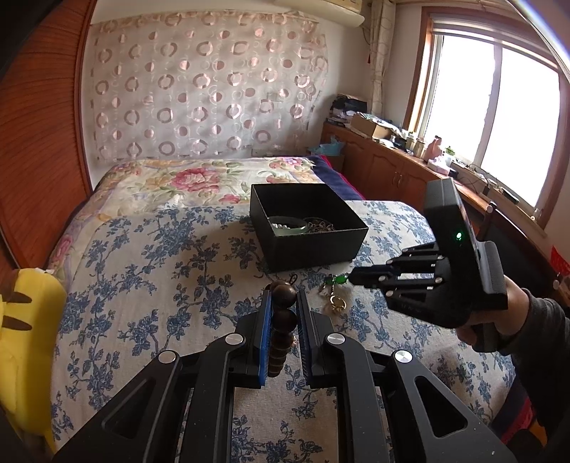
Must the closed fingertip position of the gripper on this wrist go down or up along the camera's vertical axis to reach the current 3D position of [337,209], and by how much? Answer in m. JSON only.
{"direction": "up", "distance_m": 0.085}

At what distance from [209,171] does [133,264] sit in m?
1.05

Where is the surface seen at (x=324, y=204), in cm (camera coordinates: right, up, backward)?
(6.6, 6.3, -35.8)

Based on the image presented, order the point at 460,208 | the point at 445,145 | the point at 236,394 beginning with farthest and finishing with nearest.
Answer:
the point at 445,145 → the point at 236,394 → the point at 460,208

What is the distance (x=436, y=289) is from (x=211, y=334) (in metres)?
0.21

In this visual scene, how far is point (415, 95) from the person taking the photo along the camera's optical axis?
139.6 centimetres

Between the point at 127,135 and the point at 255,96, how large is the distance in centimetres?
125.3

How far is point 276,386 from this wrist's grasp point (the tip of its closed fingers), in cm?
9.5

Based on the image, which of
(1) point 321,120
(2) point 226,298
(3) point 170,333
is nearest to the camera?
(3) point 170,333

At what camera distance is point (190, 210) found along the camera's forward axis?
0.34 meters

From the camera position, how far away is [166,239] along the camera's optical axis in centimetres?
28.1

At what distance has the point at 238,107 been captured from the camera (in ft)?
5.66

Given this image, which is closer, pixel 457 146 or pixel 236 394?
pixel 236 394

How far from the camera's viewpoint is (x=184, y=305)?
0.21 meters

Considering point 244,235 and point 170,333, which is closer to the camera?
point 170,333

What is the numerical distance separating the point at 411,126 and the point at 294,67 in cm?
124.0

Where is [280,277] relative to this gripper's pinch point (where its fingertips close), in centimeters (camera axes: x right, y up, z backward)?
(-0.4, -0.7, -13.1)

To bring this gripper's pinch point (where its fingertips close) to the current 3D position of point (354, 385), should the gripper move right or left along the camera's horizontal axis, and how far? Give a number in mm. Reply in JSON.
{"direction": "right", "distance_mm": 20}

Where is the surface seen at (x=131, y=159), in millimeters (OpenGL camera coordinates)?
(-1456, 789, -1597)

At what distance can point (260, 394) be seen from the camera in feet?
0.50

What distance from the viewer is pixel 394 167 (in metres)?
1.42

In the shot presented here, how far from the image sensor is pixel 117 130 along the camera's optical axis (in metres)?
1.36

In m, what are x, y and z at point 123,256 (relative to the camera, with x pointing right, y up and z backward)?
(-0.221, -0.019, -0.241)

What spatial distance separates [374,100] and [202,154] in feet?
5.84

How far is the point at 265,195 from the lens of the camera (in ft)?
1.07

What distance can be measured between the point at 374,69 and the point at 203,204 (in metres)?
2.08

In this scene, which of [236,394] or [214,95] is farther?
[214,95]
